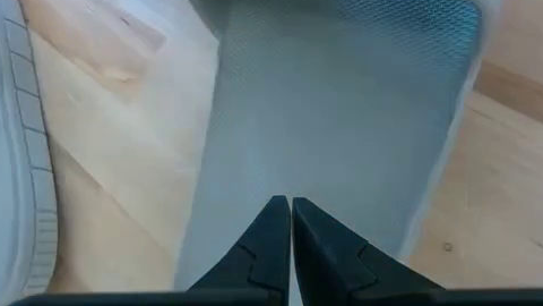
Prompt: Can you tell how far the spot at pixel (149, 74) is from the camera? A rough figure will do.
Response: roughly 0.20 meters

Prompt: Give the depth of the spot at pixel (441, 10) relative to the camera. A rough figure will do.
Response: roughly 0.13 meters

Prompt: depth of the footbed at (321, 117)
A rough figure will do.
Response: roughly 0.15 meters

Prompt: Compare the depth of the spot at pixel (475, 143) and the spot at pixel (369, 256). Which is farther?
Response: the spot at pixel (475, 143)

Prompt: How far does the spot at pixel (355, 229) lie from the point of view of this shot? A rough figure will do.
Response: roughly 0.14 meters

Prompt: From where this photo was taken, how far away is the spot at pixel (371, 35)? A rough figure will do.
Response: roughly 0.14 meters

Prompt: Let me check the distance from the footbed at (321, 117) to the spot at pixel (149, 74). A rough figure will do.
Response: roughly 0.10 meters

